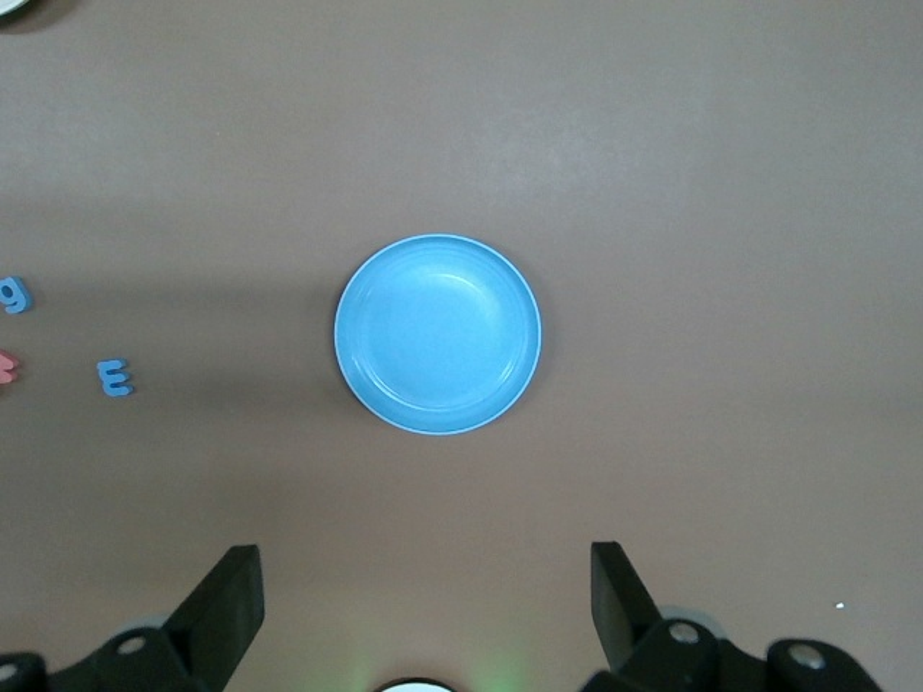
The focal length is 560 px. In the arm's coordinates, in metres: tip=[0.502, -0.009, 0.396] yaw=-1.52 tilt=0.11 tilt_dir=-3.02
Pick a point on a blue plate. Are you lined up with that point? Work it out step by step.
Blue plate: pixel (440, 333)
Where the gripper would land: (446, 318)
Error right in the picture ≈ -0.006 m
Error up in the picture ≈ -0.016 m
Picture right, in the arm's axes = (cos(yaw), sin(yaw)) = (cos(-1.52), sin(-1.52)) = (0.051, -0.999)
Picture up, in the arm's axes = (-sin(yaw), cos(yaw)) = (0.999, 0.051)
Move = error right · picture right + error up · picture up = -0.006 · (0.051, -0.999) + (-0.016) · (0.999, 0.051) = (-0.016, 0.005) m
New position = tip + move = (0.502, -0.009) + (-0.016, 0.005) = (0.486, -0.004) m
Length of the move = √((-0.016)² + 0.005²) = 0.017 m
Lined up (within 0.02 m)? 0.017 < 0.02, so yes
